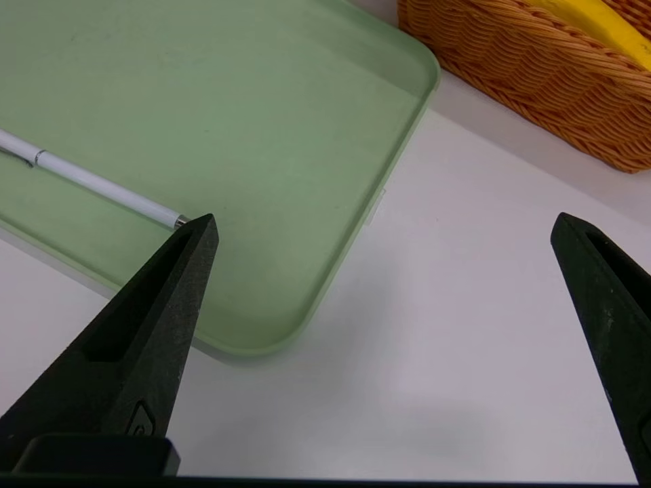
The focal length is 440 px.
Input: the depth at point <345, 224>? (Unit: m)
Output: 0.266 m
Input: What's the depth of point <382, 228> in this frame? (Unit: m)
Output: 0.271 m
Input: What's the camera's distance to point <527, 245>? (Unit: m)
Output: 0.286 m
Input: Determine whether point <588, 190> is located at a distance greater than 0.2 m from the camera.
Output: Yes
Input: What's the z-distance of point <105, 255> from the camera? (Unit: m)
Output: 0.232 m
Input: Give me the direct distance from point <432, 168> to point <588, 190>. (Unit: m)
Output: 0.124 m
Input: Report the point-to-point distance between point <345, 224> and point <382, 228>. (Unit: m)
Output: 0.024 m
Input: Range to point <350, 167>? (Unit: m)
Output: 0.284 m
